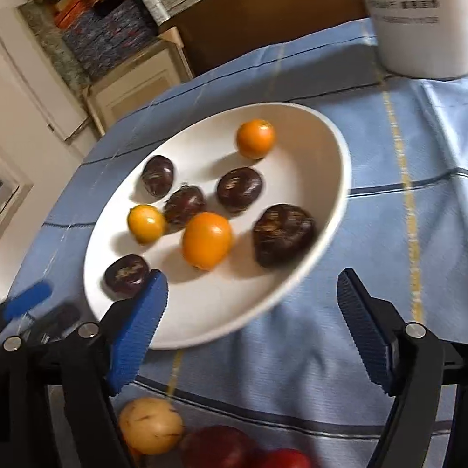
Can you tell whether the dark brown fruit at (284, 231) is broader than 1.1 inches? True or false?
true
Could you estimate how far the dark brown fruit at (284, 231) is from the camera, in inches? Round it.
7 inches
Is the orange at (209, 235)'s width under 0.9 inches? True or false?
false
